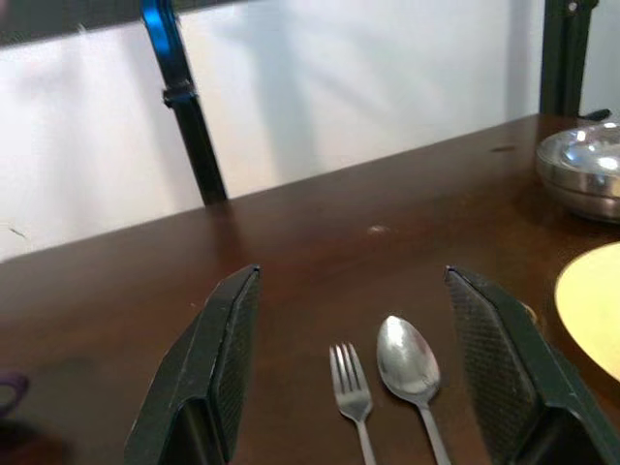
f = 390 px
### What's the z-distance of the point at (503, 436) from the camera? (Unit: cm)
Roughly 7.7 cm.

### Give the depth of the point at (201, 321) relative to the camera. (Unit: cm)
Somewhere near 8.1 cm.

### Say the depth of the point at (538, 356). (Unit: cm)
Around 7.2 cm.

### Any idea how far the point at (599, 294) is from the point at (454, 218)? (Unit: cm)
It comes to 18.5 cm.

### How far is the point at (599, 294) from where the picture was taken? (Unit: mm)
282 mm.

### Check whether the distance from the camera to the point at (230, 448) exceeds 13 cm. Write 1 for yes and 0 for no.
0

